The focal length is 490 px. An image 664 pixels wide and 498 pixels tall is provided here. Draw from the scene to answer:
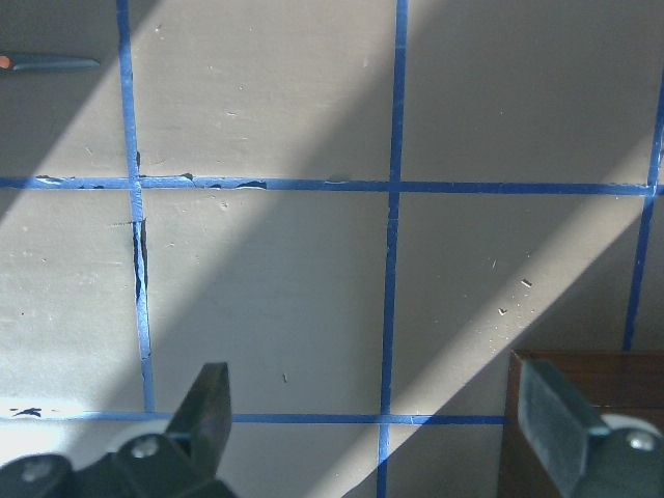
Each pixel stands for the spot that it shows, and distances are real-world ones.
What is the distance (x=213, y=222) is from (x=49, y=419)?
268 millimetres

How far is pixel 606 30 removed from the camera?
41.8 cm

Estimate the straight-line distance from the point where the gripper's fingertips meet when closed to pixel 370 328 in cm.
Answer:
31.5

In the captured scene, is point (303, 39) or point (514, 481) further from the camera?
point (514, 481)

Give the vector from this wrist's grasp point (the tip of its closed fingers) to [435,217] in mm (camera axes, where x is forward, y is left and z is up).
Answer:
(290, -76, 67)

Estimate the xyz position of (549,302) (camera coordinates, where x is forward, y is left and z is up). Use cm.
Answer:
(46.6, -20.1, -5.3)

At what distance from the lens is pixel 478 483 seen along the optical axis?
20.02 inches

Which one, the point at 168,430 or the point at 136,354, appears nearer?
the point at 168,430

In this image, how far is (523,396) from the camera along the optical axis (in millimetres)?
141

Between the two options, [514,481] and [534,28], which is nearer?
[534,28]

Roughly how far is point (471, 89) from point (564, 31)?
0.093 m

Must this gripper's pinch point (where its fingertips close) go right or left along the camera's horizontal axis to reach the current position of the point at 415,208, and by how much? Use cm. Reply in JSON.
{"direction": "right", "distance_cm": 5.8}

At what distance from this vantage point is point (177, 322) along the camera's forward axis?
468 mm

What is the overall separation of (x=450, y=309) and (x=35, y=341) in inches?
15.93

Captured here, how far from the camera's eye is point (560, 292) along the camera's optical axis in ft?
1.523

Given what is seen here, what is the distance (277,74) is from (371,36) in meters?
0.088

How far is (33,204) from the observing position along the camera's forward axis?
0.444 m

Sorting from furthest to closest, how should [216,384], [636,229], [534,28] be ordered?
1. [636,229]
2. [534,28]
3. [216,384]

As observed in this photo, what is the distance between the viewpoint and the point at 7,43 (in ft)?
1.368

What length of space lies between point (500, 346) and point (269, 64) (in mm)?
341

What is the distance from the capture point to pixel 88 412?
0.487 meters

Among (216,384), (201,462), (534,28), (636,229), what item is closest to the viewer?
(201,462)

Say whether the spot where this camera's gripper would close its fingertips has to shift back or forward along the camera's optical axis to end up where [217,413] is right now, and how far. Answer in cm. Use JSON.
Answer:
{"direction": "back", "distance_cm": 3.0}

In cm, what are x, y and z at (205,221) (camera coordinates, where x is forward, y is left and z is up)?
(44.9, 12.4, 2.4)

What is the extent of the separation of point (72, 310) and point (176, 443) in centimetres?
42.3

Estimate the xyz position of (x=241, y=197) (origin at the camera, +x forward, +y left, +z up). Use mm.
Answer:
(445, 91, 46)

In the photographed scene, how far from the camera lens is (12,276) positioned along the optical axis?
458 millimetres
